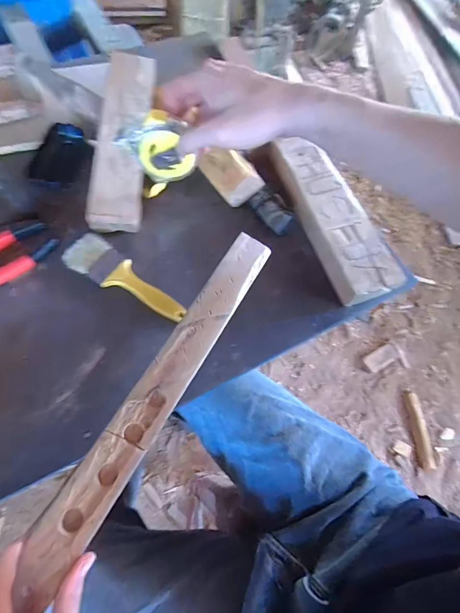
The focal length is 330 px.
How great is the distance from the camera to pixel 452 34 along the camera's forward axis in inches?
74.24

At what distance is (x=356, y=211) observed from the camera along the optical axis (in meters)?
0.440

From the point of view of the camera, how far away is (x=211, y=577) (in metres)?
0.457

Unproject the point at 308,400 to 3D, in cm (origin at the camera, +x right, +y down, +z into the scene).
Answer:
(26.6, 31.7, 111.8)

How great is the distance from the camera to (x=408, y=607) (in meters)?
0.297

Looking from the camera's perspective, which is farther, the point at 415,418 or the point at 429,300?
the point at 429,300

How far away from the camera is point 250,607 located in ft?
1.272

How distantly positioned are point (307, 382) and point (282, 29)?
51.45 inches

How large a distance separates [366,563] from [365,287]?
307 millimetres

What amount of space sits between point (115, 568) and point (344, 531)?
1.056 ft

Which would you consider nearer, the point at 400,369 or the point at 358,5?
the point at 400,369

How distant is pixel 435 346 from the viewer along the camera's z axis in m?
1.184

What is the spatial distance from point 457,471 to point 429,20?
2.453m

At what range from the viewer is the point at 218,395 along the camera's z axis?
513 millimetres

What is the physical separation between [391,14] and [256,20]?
3.742ft

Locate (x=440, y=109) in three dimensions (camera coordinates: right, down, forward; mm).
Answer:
(1008, -946, 1591)

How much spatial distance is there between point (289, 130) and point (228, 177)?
14.7 cm

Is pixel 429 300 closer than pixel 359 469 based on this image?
No

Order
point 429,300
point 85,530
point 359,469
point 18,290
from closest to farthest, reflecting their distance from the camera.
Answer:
point 85,530 < point 18,290 < point 359,469 < point 429,300

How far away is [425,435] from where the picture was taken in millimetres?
1052

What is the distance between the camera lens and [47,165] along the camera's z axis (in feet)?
1.577

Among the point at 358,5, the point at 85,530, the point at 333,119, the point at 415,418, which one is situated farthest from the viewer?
the point at 358,5

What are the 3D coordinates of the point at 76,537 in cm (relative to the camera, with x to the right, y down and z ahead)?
(-11.7, 17.6, 25.3)
